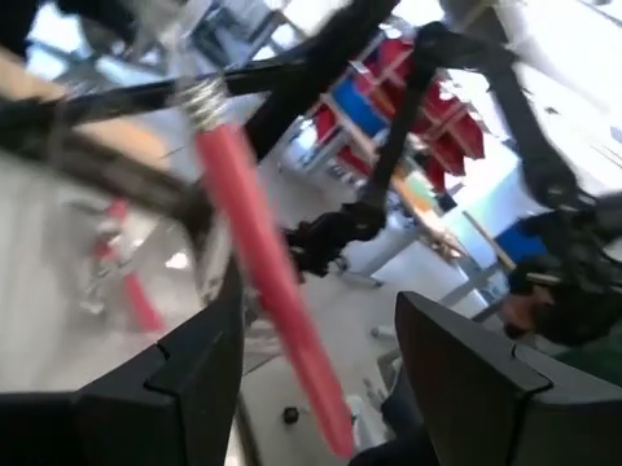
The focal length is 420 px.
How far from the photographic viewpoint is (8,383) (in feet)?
0.741

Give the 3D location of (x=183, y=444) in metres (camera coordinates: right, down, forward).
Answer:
(-0.018, 0.030, 0.058)

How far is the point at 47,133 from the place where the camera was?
0.306 m

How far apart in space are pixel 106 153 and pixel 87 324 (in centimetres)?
14.4

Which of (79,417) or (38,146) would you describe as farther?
(38,146)

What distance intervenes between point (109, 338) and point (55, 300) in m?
0.051

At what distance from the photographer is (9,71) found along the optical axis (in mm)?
293

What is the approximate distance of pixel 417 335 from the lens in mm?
93

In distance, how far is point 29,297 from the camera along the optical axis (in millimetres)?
261

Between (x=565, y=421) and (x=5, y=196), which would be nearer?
(x=565, y=421)

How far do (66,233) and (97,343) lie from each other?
87 millimetres

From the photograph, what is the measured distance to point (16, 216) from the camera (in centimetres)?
27.3

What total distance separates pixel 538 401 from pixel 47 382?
28.2 centimetres

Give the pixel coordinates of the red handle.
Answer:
[258, 259]

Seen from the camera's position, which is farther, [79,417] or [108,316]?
[108,316]

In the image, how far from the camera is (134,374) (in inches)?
2.42

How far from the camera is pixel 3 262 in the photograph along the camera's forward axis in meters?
0.253

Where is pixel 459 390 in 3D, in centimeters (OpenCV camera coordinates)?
(2.7, 2.8, 7.7)
